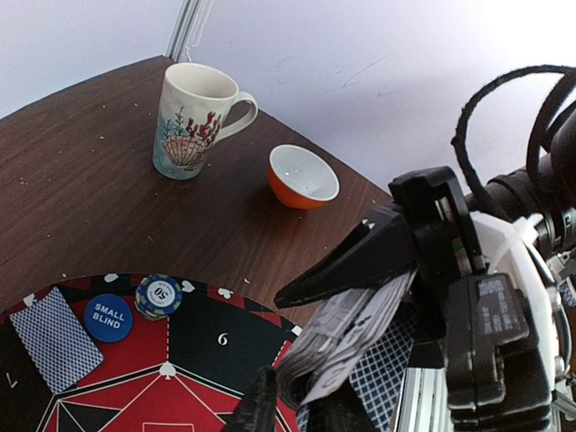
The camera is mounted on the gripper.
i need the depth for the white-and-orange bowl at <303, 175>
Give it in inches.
19.2 inches.
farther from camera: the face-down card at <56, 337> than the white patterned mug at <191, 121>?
No.
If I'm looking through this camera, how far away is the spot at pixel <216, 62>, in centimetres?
64.3 centimetres.
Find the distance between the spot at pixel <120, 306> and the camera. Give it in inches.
9.9 inches.
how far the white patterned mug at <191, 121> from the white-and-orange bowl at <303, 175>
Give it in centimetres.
21.8 centimetres.
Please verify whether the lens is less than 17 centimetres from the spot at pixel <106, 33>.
No.
